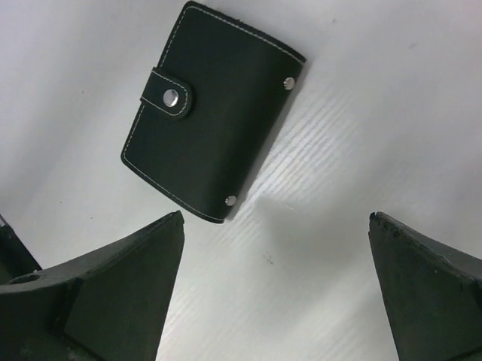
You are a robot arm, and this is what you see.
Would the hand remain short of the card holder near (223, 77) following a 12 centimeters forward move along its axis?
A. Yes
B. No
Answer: B
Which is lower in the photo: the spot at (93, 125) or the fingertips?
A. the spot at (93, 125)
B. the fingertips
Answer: B
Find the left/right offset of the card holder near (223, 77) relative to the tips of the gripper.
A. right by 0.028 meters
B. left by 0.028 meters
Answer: B
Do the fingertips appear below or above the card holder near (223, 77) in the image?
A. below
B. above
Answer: A
